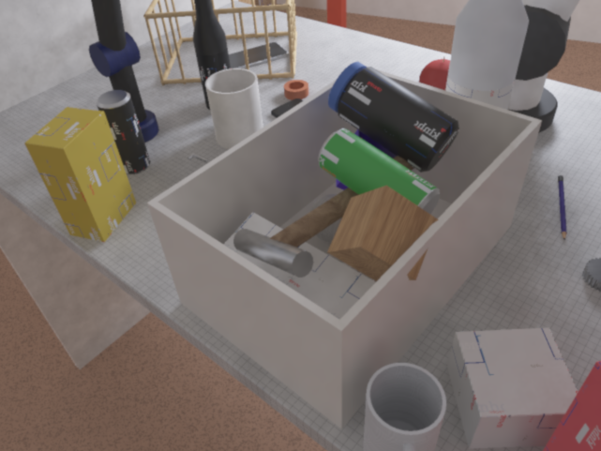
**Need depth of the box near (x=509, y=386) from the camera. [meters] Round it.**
0.49

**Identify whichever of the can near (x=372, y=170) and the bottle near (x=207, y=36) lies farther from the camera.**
bottle

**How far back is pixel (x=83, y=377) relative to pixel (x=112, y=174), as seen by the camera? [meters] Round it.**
0.78

